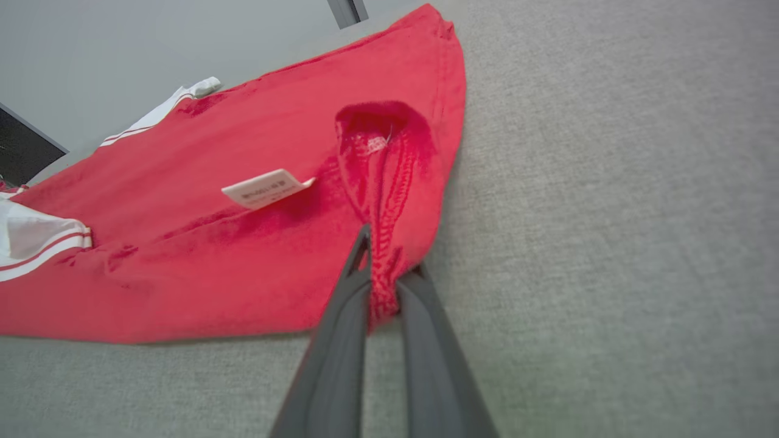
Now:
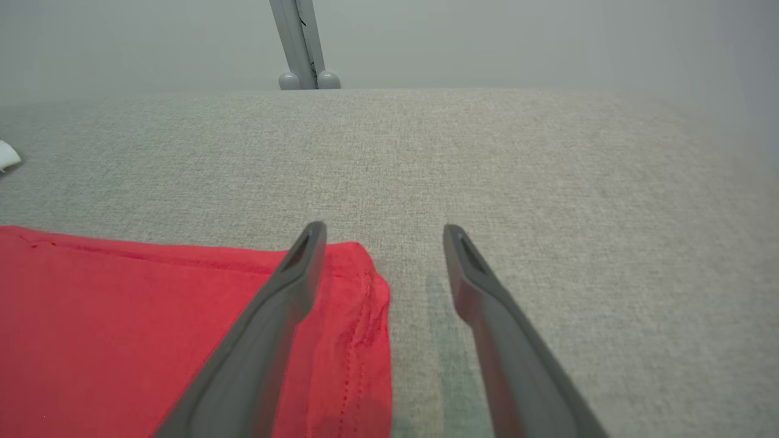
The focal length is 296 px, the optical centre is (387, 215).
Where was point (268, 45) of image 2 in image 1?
[324, 24]
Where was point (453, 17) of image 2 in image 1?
out of view
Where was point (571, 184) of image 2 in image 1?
out of view
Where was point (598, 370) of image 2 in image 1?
[619, 33]
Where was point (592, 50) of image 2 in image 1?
out of view
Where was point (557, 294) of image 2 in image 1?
[584, 16]
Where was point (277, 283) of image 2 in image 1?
on the gripper
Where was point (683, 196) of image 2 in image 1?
out of view
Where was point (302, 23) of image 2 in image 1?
out of view
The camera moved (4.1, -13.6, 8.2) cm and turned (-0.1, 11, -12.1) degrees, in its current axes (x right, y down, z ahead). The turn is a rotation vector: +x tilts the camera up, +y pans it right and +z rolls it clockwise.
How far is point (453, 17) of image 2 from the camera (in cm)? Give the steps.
Match in image 1: out of view, so can't triangulate
Depth ~ 42.1 cm
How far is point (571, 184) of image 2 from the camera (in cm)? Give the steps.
Match in image 1: out of view, so can't triangulate
Depth ~ 16.6 cm
